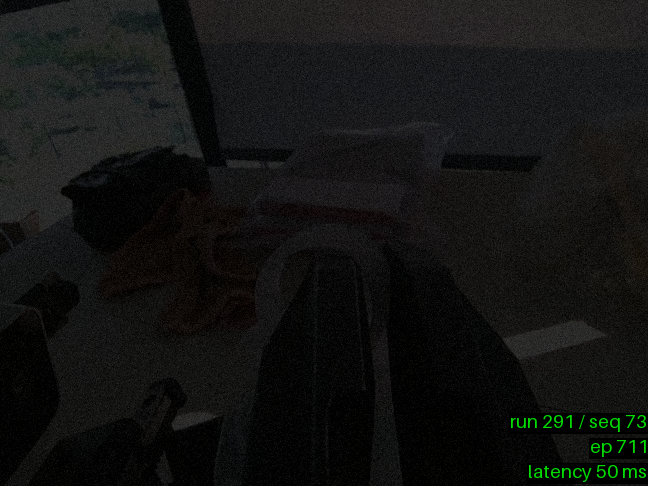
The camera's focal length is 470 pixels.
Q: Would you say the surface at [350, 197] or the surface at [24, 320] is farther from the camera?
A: The surface at [350, 197].
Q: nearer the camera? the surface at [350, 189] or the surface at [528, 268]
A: The surface at [528, 268].
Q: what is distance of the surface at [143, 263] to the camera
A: 21.7 inches.
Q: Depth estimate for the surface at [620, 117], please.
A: 21.2 inches.
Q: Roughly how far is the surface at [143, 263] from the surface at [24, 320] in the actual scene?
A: 17.4 inches.
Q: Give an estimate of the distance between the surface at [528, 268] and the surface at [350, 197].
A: 7.9 inches.
